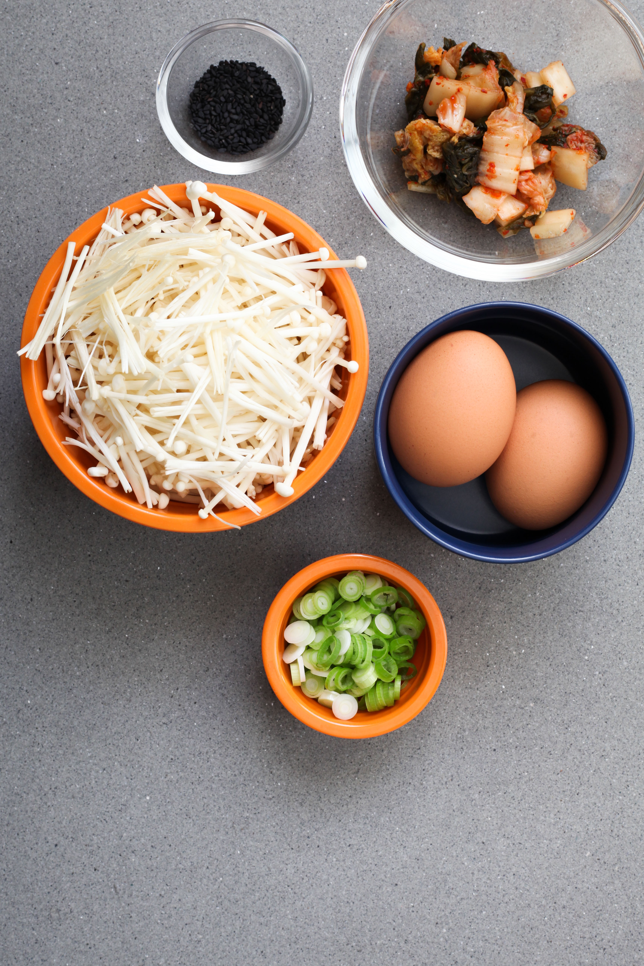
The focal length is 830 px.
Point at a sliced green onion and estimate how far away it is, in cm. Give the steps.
Pixel: (352, 643)
Endpoints: (325, 705), (380, 576)
Span in the image = sqrt((380 - 325)**2 + (705 - 576)**2) = 140 px
Real span ~ 5.5 cm
Depth = focal length * real span / span in the image = 830 * 5.5 / 140 = 32.6 cm
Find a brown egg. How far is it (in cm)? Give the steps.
Pixel: (452, 409)
Endpoints: (425, 482), (481, 333)
Span in the image = sqrt((481 - 425)**2 + (482 - 333)**2) = 159 px
Real span ~ 5.5 cm
Depth = focal length * real span / span in the image = 830 * 5.5 / 159 = 28.7 cm
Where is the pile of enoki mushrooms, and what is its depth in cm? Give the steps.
Pixel: (194, 353)
Endpoints: (119, 210), (258, 512)
Span in the image = sqrt((258 - 119)**2 + (512 - 210)**2) = 332 px
Real span ~ 11.1 cm
Depth = focal length * real span / span in the image = 830 * 11.1 / 332 = 27.8 cm
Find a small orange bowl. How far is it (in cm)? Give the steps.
Pixel: (174, 509)
Endpoints: (43, 445), (359, 300)
Span in the image = sqrt((359 - 43)**2 + (445 - 300)**2) = 348 px
Real span ~ 12.0 cm
Depth = focal length * real span / span in the image = 830 * 12.0 / 348 = 28.6 cm
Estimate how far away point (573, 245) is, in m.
0.33
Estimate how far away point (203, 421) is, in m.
0.28
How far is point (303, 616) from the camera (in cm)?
32.6
